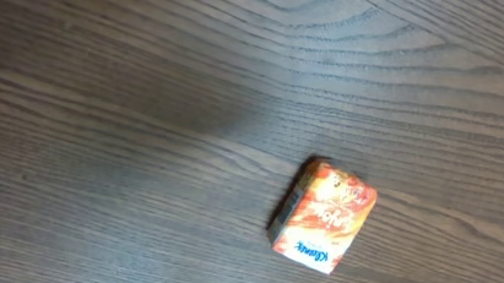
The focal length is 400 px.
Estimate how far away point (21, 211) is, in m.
0.275
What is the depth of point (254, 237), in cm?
31.3
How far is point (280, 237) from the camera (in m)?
0.288
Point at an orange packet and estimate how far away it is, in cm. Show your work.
Position in the image: (329, 202)
Opposite edges: (295, 260), (347, 172)
Size in pixels = √((347 - 295)² + (260 - 172)²) = 102 px
Physical size ≈ 7.5 cm
Depth = focal length · physical size / size in pixels = 400 · 7.5 / 102 = 29.4 cm
